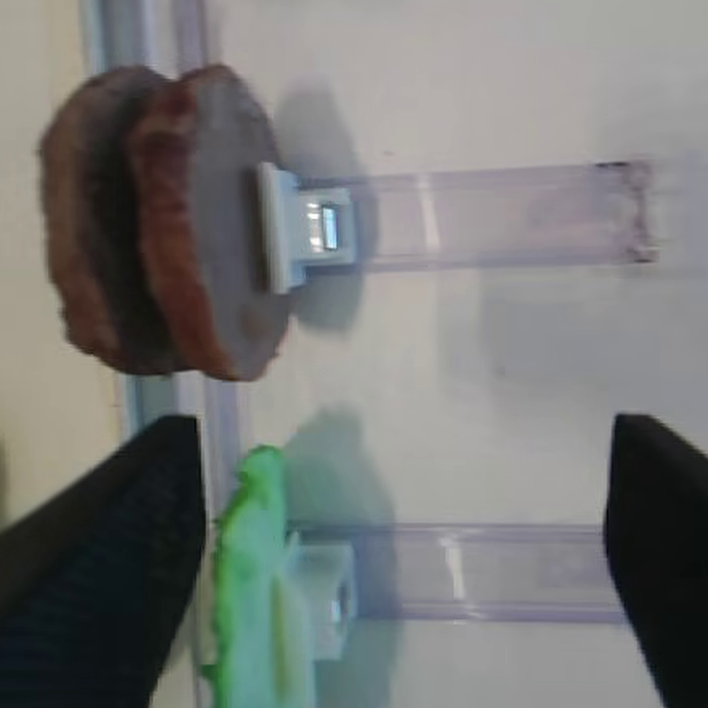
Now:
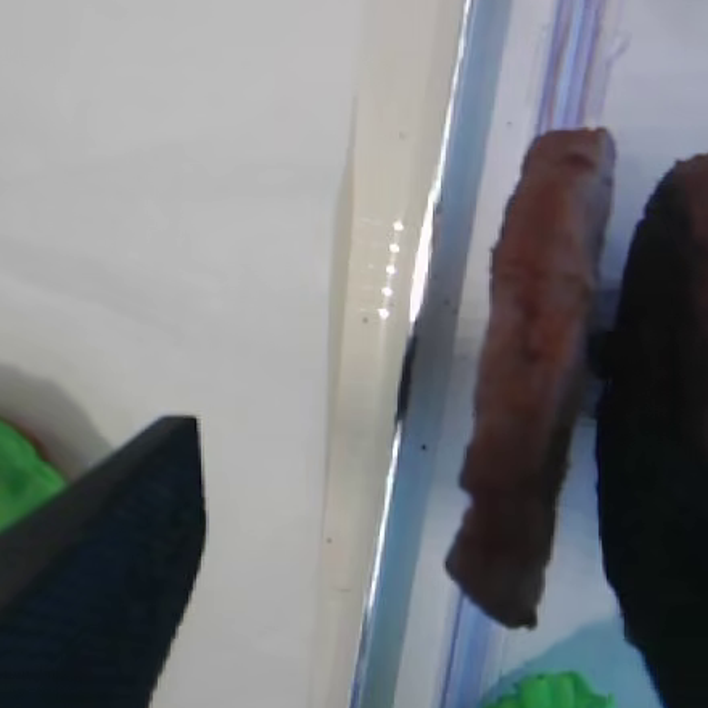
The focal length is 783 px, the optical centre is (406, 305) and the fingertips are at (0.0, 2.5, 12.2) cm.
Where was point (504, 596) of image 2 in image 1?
[91, 339]
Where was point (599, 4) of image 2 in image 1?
out of view
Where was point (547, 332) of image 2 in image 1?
[60, 176]
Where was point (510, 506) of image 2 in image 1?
[69, 282]
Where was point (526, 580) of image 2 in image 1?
[98, 327]
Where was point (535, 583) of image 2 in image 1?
[111, 330]
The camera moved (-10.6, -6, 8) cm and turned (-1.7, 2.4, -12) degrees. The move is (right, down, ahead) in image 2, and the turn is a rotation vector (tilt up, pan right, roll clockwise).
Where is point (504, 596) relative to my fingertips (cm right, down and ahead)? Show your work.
Same point in image 1: (91, 339)
Lens distortion: small
With the camera's turn undone = (91, 339) rotated by (1.7, -2.4, 12) degrees = (55, 245)
Parallax in x = 55 - 504 = -449 px
Pixels from centre = 55 - 406 = -351 px
Depth = (focal length * move right - pixels from centre * move ahead) / parallax = (783 * (-10.6) - (-351) * 8) / (-449) = (-8299.8 - (-2808)) / (-449) = -5491.8 / (-449) = 12.2 cm
Right of the camera = (x - centre x) * depth / focal length = (504 - 406) * 12.2 / 783 = 1.5 cm
Down from the camera = (y - centre y) * depth / focal length = (596 - 305) * 12.2 / 783 = 4.5 cm
From the fingertips = (right, down, depth) - fingertips = (1.5, 4.5, 12.2) - (0.0, 2.5, 12.2) = (1.5, 2.0, 0.0) cm
Is that point where the fingertips would close? no
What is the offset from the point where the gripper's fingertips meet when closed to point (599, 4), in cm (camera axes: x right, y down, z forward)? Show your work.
Same point in image 1: out of view, so can't triangulate
Estimated depth: about 19.3 cm
Right of the camera = (x - centre x) * depth / focal length = (599 - 406) * 19.3 / 783 = 4.8 cm
Down from the camera = (y - centre y) * depth / focal length = (4 - 305) * 19.3 / 783 = -7.4 cm
From the fingertips = (right, down, depth) - fingertips = (4.8, -7.4, 19.3) - (0.0, 2.5, 12.2) = (4.8, -9.9, 7.1) cm
Is that point where the fingertips would close? no
